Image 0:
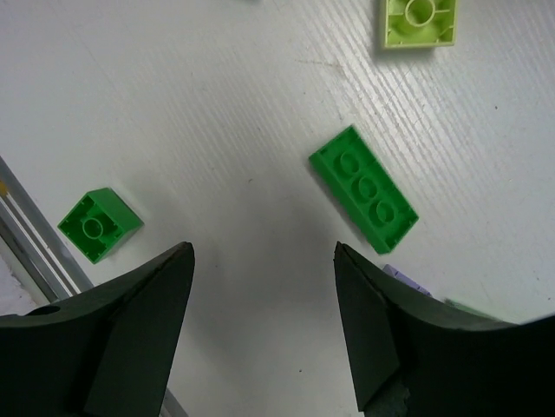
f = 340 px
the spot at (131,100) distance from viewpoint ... 0.200 m.
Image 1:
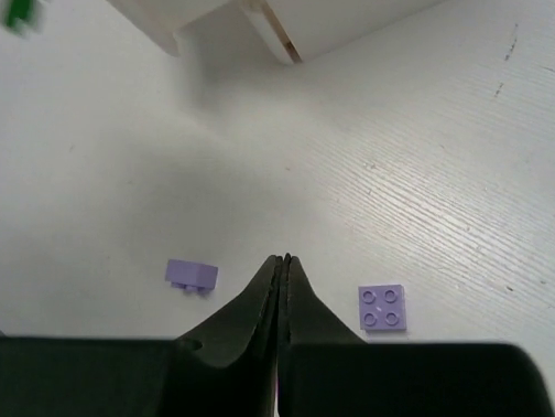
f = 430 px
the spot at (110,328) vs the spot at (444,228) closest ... The spot at (444,228).
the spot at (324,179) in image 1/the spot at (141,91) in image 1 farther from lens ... The spot at (141,91) in image 1.
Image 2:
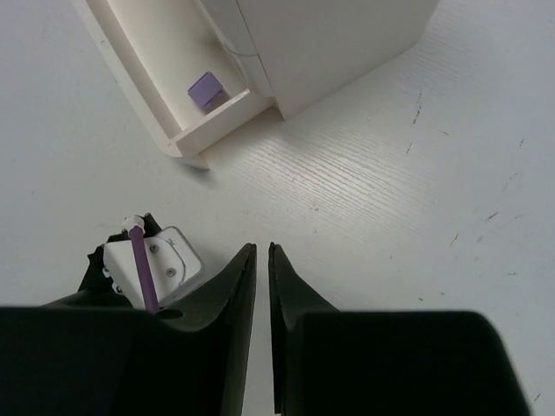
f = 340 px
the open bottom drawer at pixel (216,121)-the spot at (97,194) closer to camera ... The open bottom drawer at pixel (216,121).
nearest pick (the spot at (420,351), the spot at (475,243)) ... The spot at (420,351).
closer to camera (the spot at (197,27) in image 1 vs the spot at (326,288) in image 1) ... The spot at (326,288) in image 1.
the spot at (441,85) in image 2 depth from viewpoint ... 0.356 m.
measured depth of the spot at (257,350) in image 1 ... 0.075 m.
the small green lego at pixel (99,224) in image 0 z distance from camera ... 0.197 m.
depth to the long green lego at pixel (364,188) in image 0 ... 0.183 m.
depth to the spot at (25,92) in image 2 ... 0.422 m.
